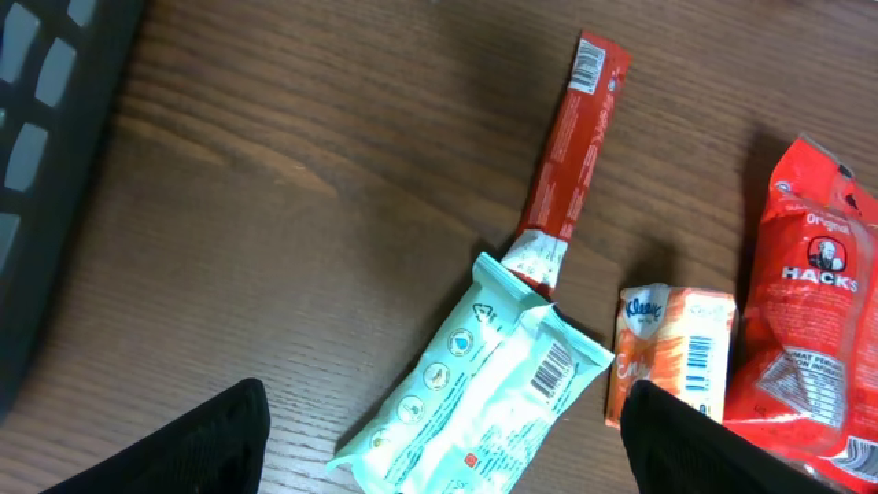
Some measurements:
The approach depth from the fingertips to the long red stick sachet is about 6.7 inches.
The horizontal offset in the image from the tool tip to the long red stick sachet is 2.7 inches to the right.
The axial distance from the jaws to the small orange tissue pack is 3.3 inches.
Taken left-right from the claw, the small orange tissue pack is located 4.0 inches to the right.
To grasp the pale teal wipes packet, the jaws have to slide right.
